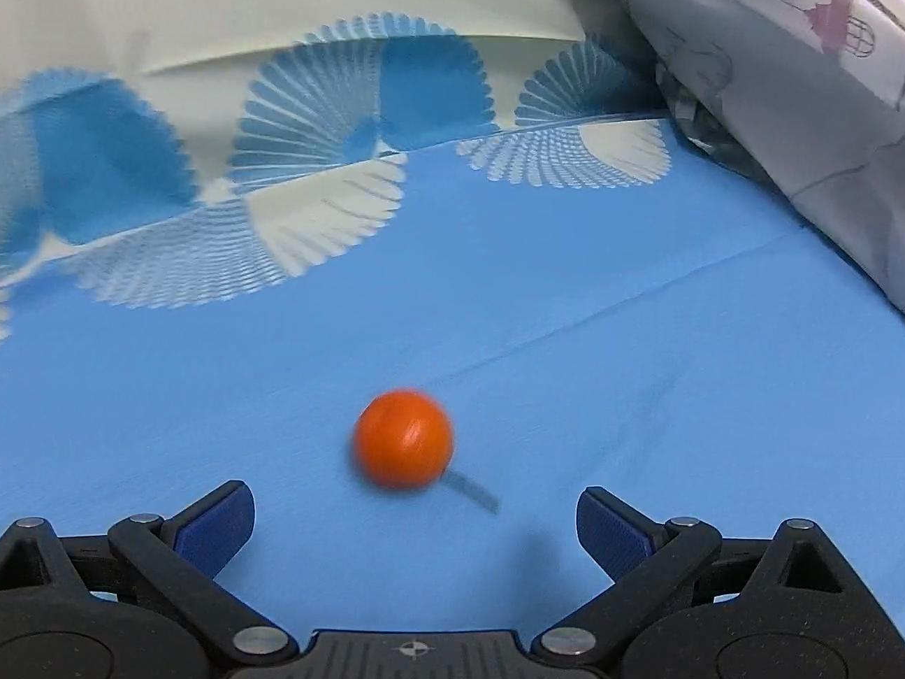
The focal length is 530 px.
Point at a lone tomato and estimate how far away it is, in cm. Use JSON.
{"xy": [404, 438], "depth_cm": 17.9}
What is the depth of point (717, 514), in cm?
17.0
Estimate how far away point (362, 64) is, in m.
0.393
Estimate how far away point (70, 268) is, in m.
0.312
